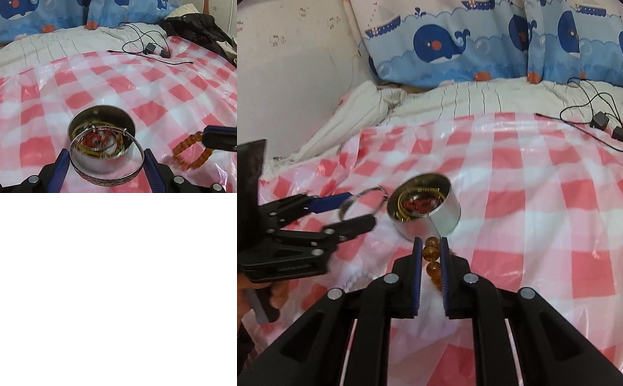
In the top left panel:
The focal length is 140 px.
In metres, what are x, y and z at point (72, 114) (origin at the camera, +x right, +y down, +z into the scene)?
(-0.090, 0.034, 0.270)

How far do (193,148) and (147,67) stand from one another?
0.300 m

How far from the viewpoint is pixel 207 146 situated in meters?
0.123

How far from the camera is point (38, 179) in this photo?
2.51 inches

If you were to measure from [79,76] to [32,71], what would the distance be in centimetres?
15.1

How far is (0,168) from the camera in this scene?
0.127 meters

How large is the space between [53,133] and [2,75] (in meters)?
0.327

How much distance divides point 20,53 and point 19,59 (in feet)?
0.142

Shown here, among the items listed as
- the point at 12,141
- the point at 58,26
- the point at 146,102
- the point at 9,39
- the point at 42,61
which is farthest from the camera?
the point at 58,26

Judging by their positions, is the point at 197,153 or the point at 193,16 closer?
the point at 197,153

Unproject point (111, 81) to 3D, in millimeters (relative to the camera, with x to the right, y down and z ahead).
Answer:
(-18, -37, 356)

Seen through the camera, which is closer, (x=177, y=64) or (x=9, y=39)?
(x=177, y=64)

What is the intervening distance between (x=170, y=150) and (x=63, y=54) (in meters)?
0.509

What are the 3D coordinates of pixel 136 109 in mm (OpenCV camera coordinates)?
(37, 26, 291)

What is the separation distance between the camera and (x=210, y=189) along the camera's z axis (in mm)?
59

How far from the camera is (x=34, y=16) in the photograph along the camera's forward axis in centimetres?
64.2

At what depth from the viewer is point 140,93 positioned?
1.108ft

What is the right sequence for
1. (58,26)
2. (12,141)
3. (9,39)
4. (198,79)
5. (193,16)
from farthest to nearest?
1. (58,26)
2. (193,16)
3. (9,39)
4. (198,79)
5. (12,141)

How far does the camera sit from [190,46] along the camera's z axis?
25.58 inches

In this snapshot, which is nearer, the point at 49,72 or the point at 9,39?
the point at 49,72

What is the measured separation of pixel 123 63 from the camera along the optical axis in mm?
465

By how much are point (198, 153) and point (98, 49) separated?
519 mm

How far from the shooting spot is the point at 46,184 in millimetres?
63
